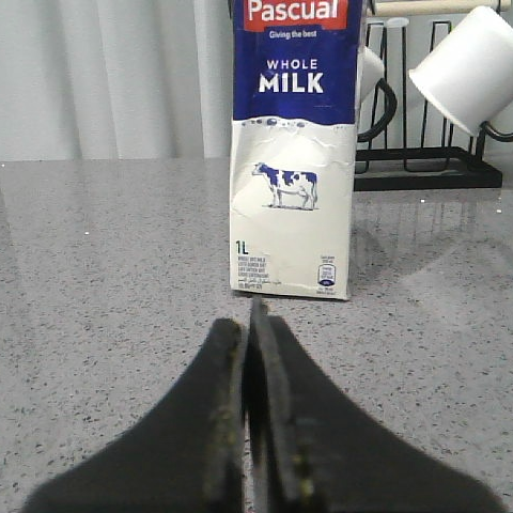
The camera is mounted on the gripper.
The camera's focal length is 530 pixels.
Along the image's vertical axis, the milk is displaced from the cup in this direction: down.
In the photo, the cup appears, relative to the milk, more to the right.
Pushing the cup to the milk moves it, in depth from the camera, closer
